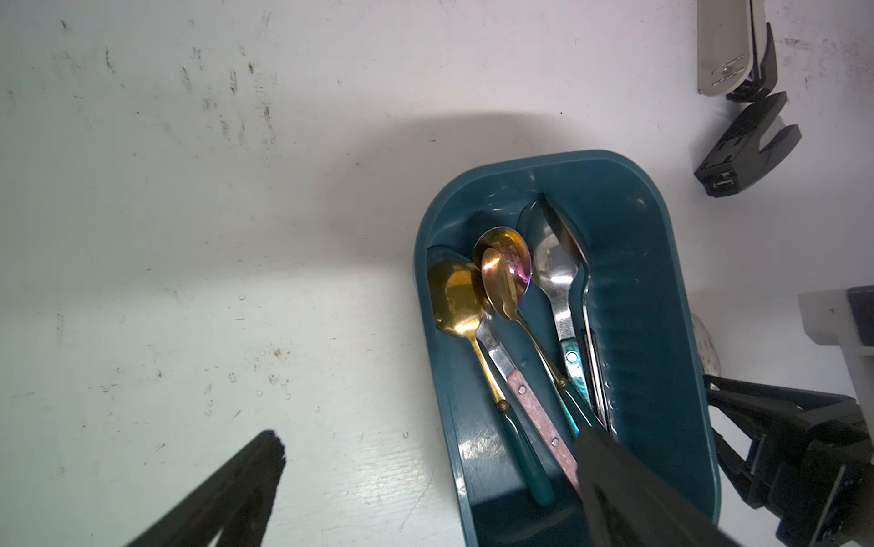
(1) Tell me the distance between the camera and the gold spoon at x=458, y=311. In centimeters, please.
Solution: about 20.2 centimeters
